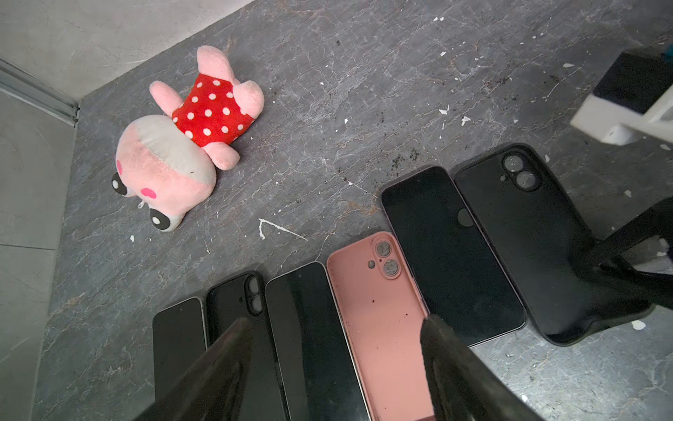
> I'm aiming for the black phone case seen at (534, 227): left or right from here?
right
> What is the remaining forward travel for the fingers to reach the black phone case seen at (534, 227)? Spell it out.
eleven centimetres
